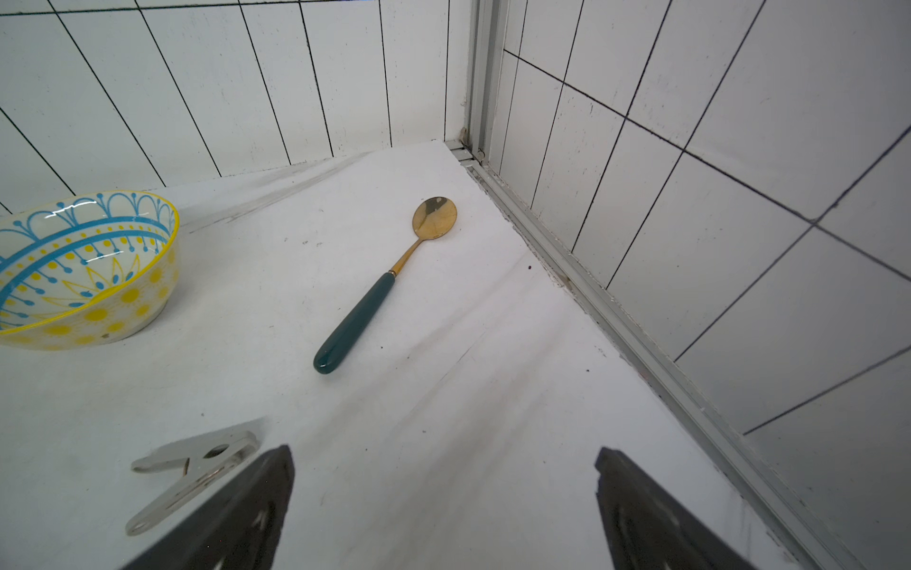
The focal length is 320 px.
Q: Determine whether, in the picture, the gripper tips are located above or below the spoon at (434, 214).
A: below
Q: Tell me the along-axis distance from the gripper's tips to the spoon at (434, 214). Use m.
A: 0.228 m
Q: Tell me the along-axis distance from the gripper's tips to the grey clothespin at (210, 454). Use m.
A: 0.051 m
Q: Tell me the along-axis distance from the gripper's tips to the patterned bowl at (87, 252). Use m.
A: 0.154 m
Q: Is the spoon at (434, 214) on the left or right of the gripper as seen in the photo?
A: left
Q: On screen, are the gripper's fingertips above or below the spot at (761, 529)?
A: above
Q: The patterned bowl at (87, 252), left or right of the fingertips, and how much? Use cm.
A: 26.4 cm left
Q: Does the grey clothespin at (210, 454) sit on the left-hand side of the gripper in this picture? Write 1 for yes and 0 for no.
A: 1
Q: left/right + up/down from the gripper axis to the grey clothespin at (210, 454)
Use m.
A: 0.127 m left, 0.064 m down
